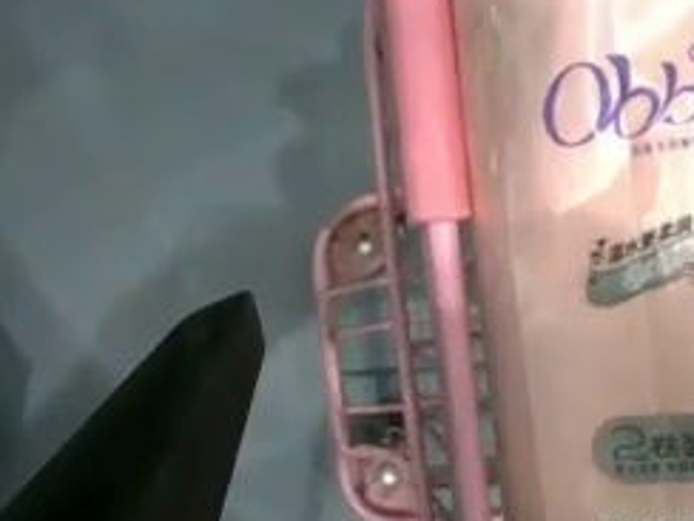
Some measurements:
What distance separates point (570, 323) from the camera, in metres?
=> Approx. 0.176 m.
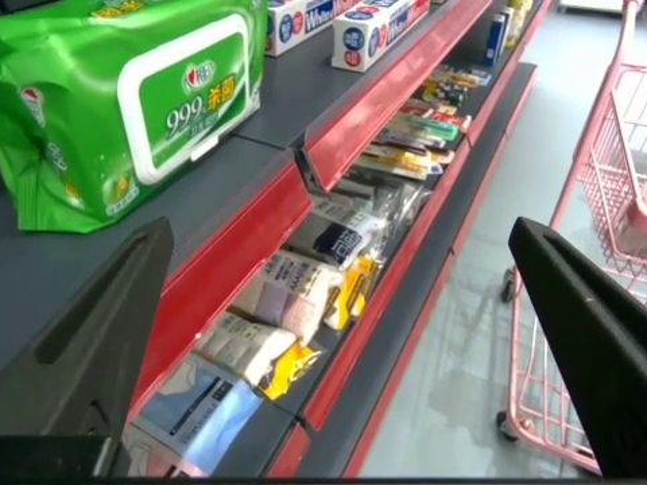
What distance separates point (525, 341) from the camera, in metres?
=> Approx. 1.270 m.
